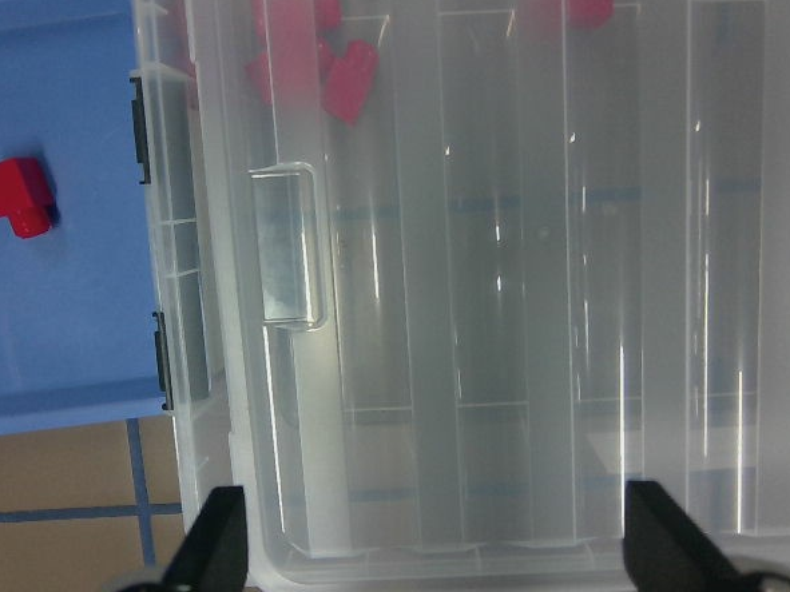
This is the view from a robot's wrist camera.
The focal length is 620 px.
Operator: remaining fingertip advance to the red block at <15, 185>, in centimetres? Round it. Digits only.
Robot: 30
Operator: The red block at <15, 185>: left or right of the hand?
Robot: left
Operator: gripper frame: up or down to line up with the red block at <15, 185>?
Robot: up
